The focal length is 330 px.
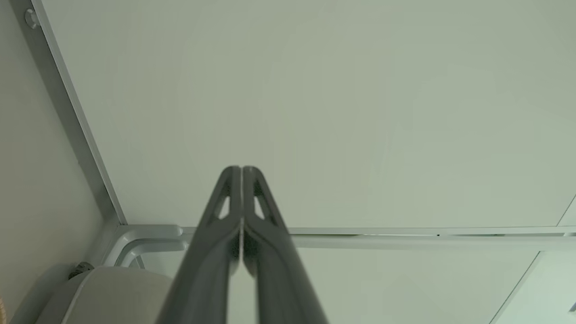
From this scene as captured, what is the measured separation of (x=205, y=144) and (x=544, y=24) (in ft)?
2.143

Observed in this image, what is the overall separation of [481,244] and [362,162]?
0.421 meters

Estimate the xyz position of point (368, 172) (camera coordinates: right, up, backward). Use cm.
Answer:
(18.2, -2.4, -79.8)

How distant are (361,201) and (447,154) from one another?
0.706 ft

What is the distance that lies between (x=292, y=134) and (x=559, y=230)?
72.9cm

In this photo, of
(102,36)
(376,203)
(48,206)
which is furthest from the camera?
(376,203)

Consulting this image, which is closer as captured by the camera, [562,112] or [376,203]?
[562,112]

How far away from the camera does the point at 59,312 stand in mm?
564

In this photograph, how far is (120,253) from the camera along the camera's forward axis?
87.9 cm

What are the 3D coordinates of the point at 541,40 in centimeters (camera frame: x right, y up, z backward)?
(43.2, 20.8, -62.2)

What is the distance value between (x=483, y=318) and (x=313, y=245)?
0.658 metres

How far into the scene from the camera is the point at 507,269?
996 millimetres

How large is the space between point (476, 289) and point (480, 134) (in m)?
0.558

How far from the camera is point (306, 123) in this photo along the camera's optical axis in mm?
712

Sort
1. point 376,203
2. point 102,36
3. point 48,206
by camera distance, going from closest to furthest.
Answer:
point 102,36
point 48,206
point 376,203

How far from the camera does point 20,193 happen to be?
57.1 cm

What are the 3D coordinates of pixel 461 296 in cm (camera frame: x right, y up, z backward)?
(51.3, -40.2, -107.4)

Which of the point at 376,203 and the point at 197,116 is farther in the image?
the point at 376,203

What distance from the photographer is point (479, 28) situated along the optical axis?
1.982 ft

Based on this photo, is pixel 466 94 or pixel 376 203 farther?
pixel 376 203

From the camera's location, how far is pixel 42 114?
63.8 cm

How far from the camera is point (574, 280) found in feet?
3.366

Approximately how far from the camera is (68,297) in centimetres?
58.9
